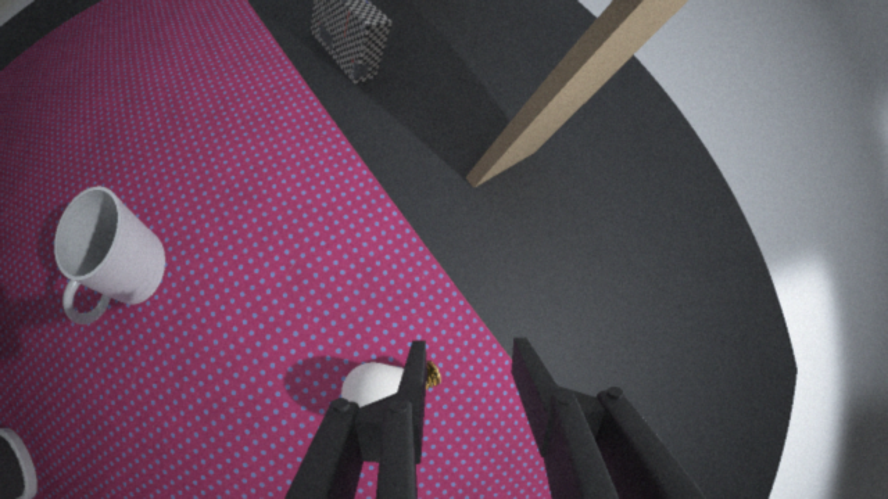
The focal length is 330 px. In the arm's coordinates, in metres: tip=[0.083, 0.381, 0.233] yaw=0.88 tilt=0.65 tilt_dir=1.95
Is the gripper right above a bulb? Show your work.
Bulb: at (379, 381)
Spot straight below the gripper: (379, 362)
Error right in the picture ≈ -0.009 m
Error up in the picture ≈ -0.017 m
Picture right, in the arm's axes = (cos(yaw), sin(yaw)) = (cos(0.88), sin(0.88)) = (0.637, 0.771)
Picture up, in the arm's axes = (-sin(yaw), cos(yaw)) = (-0.771, 0.637)
Move = error right × picture right + error up × picture up = -0.009 × (0.637, 0.771) + (-0.017) × (-0.771, 0.637) = (0.007, -0.018) m
Target = tip + move = (0.083, 0.381) + (0.007, -0.018) = (0.090, 0.363) m
Distance to move = √(0.007² + (-0.018)²) = 0.019 m
Lined up (within 0.02 m)? 0.019 < 0.02, so yes
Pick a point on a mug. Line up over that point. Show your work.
Mug: at (90, 244)
Spot straight below the gripper: (379, 362)
Error right in the picture ≈ -0.311 m
Error up in the picture ≈ 0.070 m
Picture right, in the arm's axes = (cos(yaw), sin(yaw)) = (cos(0.88), sin(0.88)) = (0.637, 0.771)
Picture up, in the arm's axes = (-sin(yaw), cos(yaw)) = (-0.771, 0.637)
Move = error right × picture right + error up × picture up = -0.311 × (0.637, 0.771) + 0.070 × (-0.771, 0.637) = (-0.252, -0.195) m
Target = tip + move = (0.083, 0.381) + (-0.252, -0.195) = (-0.169, 0.186) m
Distance to move = √((-0.252)² + (-0.195)²) = 0.319 m
Lined up to begin with (within 0.02 m)? 0.319 ≥ 0.02, so no
